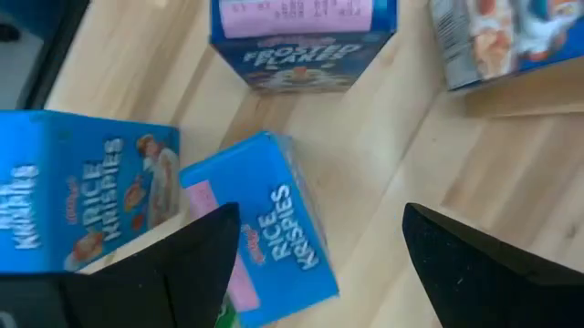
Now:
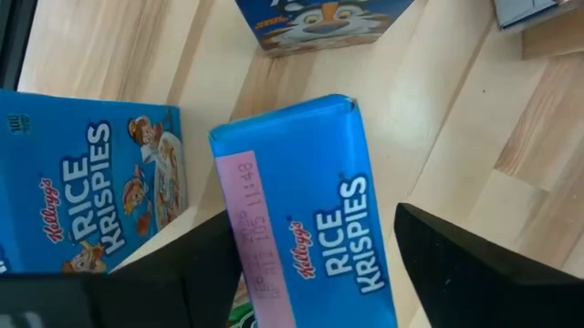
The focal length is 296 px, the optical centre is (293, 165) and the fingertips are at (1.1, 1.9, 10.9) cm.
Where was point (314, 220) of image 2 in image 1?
[257, 221]
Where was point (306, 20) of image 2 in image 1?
[283, 75]
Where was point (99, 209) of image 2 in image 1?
[105, 204]
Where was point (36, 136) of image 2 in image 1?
[67, 143]
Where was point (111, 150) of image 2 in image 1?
[120, 159]
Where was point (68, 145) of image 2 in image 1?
[89, 151]
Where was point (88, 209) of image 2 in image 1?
[96, 202]
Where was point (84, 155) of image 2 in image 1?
[99, 161]
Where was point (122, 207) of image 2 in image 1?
[123, 205]
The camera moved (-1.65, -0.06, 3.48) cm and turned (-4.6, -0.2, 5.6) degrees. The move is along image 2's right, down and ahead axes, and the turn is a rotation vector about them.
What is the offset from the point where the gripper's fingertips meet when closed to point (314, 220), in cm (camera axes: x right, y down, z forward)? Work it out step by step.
Match in image 1: (257, 221)
Lens distortion: small
Corrected for the turn = (257, 221) rotated by (4.6, 0.2, -5.6) degrees = (263, 200)
Disparity in x = 263 - 314 = -51 px
Pixels from centre = 263 - 293 = -30 px
Depth = (focal length * move right - pixels from centre * move ahead) / disparity = (296 * (-1.65) - (-30) * 3.48) / (-51) = (-488.4 - (-104.4)) / (-51) = -384 / (-51) = 7.5 cm
Right of the camera = (x - centre x) * depth / focal length = (314 - 293) * 7.5 / 296 = 0.5 cm
Down from the camera = (y - centre y) * depth / focal length = (220 - 165) * 7.5 / 296 = 1.4 cm
Offset = (right, down, depth) - fingertips = (0.5, 1.4, 7.5) - (1.1, 1.9, 10.9) = (-0.6, -0.5, -3.4) cm
Between the fingers? maybe
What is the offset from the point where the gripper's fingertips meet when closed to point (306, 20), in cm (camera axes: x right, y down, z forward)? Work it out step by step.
Match in image 1: (283, 75)
Lens distortion: small
Corrected for the turn = (283, 75) rotated by (4.6, 0.2, -5.6) degrees = (274, 50)
Disparity in x = 274 - 306 = -32 px
Pixels from centre = 274 - 293 = -19 px
Depth = (focal length * move right - pixels from centre * move ahead) / disparity = (296 * (-1.65) - (-19) * 3.48) / (-32) = (-488.4 - (-66.12)) / (-32) = -422.28 / (-32) = 13.2 cm
Right of the camera = (x - centre x) * depth / focal length = (306 - 293) * 13.2 / 296 = 0.6 cm
Down from the camera = (y - centre y) * depth / focal length = (20 - 165) * 13.2 / 296 = -6.5 cm
Offset = (right, down, depth) - fingertips = (0.6, -6.5, 13.2) - (1.1, 1.9, 10.9) = (-0.5, -8.4, 2.3) cm
Between the fingers? no
